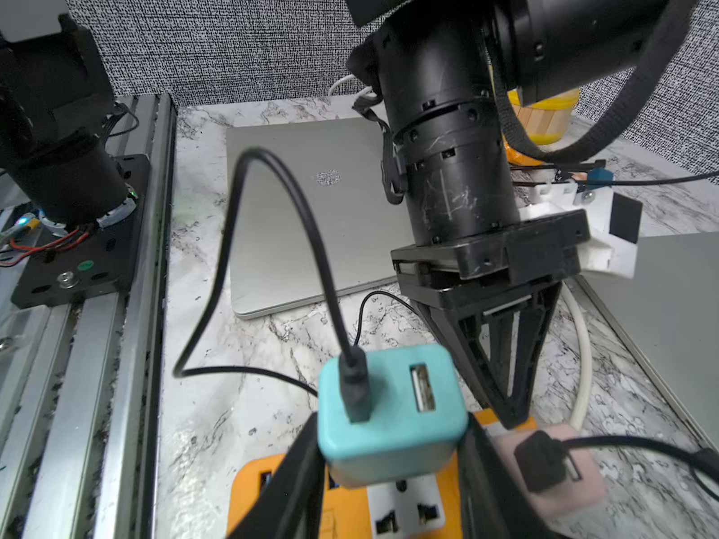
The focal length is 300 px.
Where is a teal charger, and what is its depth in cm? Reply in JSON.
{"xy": [398, 446], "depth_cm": 7.5}
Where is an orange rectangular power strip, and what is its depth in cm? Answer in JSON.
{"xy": [344, 504], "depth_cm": 14.0}
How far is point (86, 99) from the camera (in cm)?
22.4
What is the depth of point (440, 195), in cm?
14.1
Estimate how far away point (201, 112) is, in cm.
47.7
